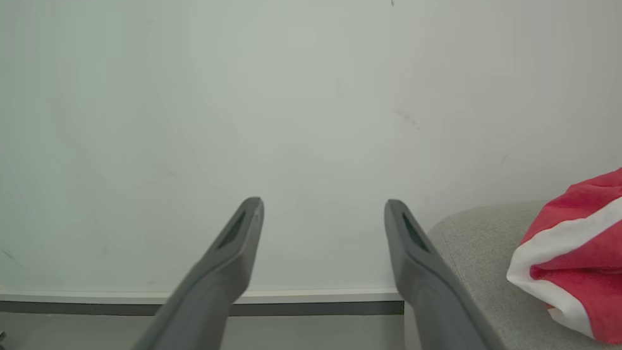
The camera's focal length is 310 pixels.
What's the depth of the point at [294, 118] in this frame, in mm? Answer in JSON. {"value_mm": 506}
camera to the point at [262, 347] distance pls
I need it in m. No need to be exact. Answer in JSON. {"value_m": 0.62}
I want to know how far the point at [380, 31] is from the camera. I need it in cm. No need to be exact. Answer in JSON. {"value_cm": 44}
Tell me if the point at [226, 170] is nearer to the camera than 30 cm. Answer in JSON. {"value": false}
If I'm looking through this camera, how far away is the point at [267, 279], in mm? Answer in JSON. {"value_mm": 655}
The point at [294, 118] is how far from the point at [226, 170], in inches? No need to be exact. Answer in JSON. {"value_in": 6}
